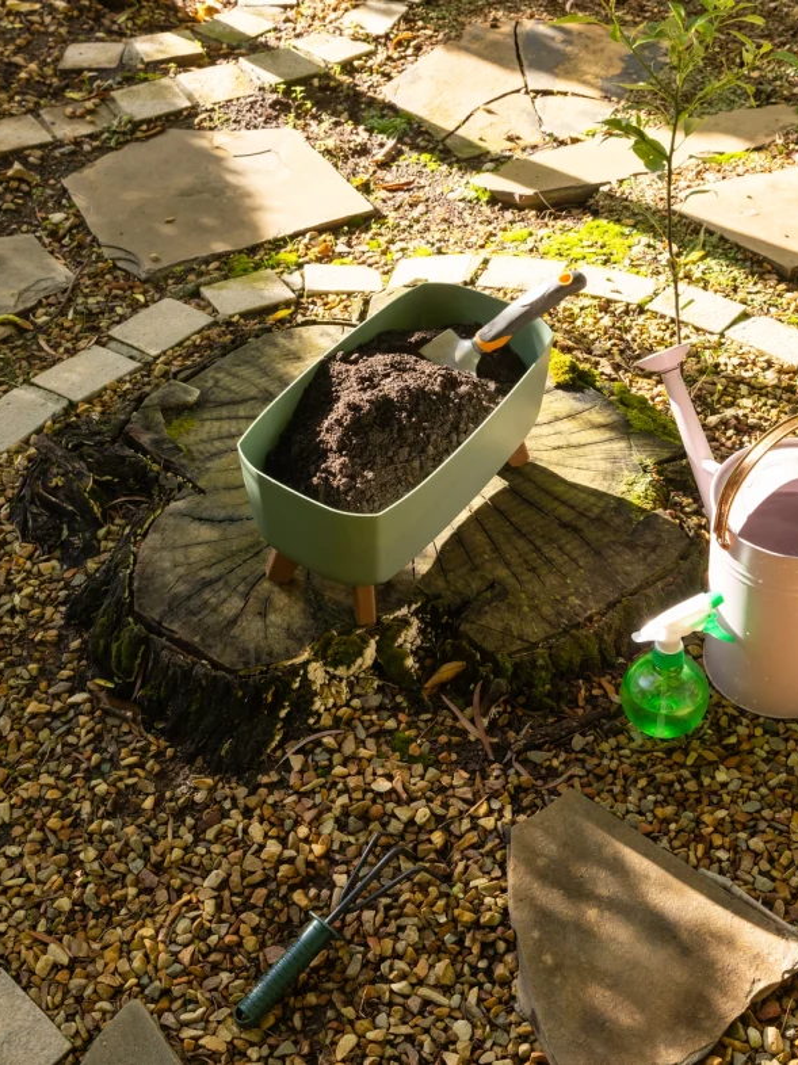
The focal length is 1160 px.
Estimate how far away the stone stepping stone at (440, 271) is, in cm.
352.5
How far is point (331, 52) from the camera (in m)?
4.707
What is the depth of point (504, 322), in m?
2.445
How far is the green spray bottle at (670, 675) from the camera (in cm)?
231.6
